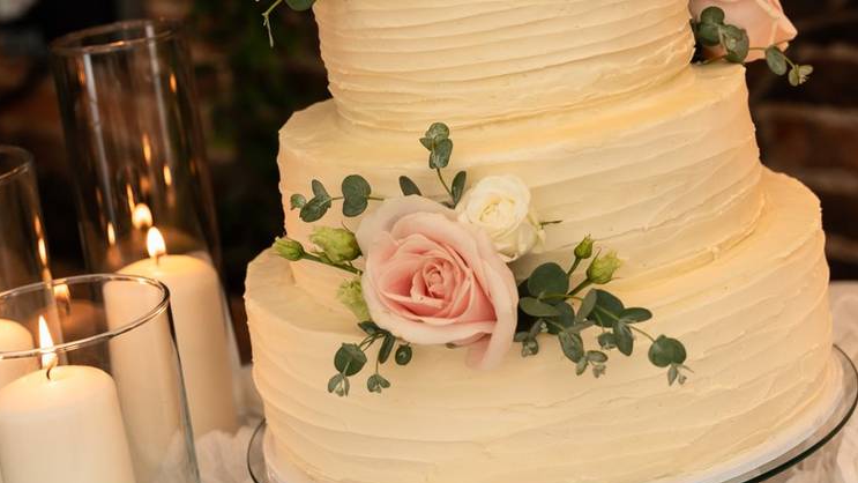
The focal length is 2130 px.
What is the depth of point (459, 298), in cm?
98.3
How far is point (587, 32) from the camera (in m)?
1.027
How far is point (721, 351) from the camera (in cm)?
104.4
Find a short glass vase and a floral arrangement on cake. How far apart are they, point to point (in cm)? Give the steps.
Short glass vase: pixel (74, 466), depth: about 107.2 cm
Floral arrangement on cake: pixel (464, 276), depth: about 98.5 cm
Difference across the image: about 21.3 cm
Depth difference = 107.2 - 98.5 = 8.7 cm
Straight-line distance = sqrt(difference across the image^2 + depth difference^2) = sqrt(21.3^2 + 8.7^2) = 23.0 cm
